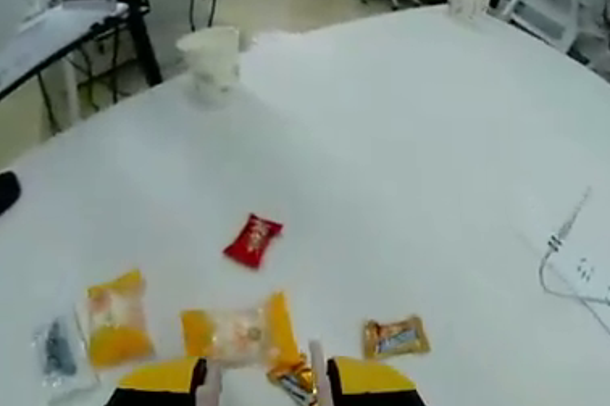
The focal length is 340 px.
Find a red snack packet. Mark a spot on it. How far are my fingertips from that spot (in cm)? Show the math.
Where the fingertips would meet: pixel (294, 340), depth ≈ 12.8 cm
Red snack packet: pixel (252, 240), depth ≈ 25.6 cm
Forward = object depth - fingertip depth = 25.6 - 12.8 = 12.8 cm
Right of the fingertips ≈ -2.2 cm
Down from the fingertips ≈ -2.5 cm
Total distance = √(forward² + right² + down²) = √(12.8² + (-2.2)² + (-2.5)²) = 13.2 cm
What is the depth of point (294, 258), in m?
0.254
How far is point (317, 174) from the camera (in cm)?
31.0
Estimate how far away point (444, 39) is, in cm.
51.0
